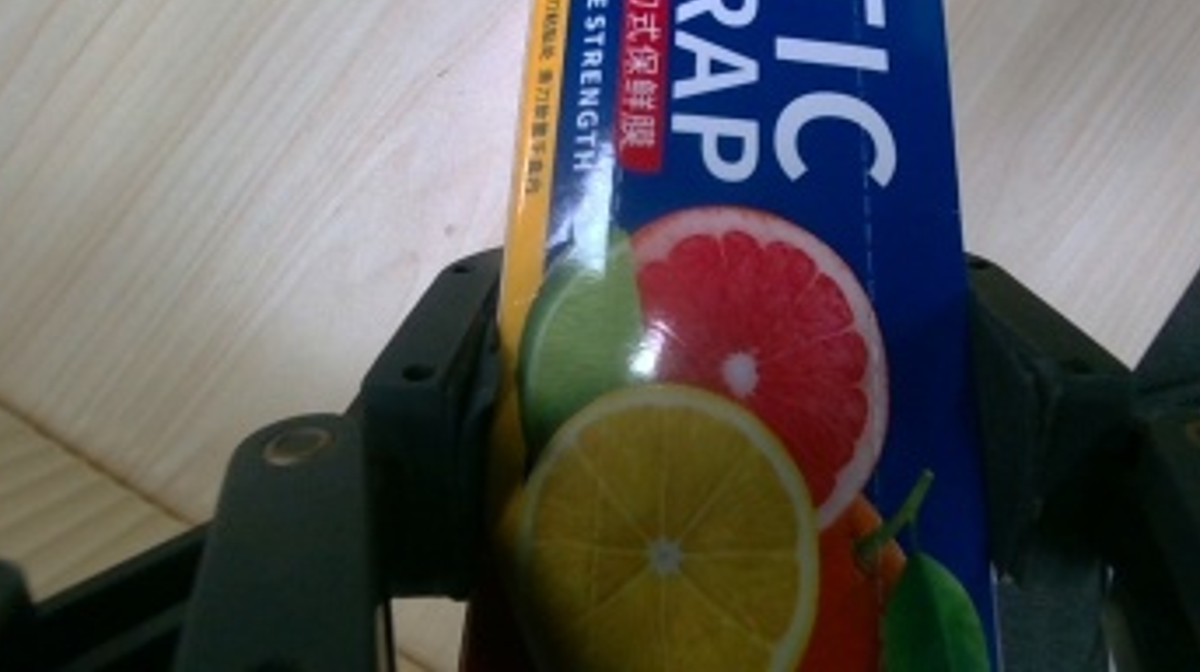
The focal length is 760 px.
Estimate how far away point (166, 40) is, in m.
0.24
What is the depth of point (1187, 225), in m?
0.28
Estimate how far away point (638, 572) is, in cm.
7.5
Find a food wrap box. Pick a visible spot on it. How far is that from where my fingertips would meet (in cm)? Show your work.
Where the fingertips would meet: pixel (705, 302), depth: about 11.4 cm
Food wrap box: pixel (739, 502), depth: about 7.8 cm
Forward = object depth - fingertip depth = 7.8 - 11.4 = -3.6 cm
Right of the fingertips: about 0.1 cm
Down from the fingertips: about 1.8 cm
Distance = sqrt(forward^2 + right^2 + down^2) = sqrt((-3.6)^2 + 0.1^2 + 1.8^2) = 4.0 cm
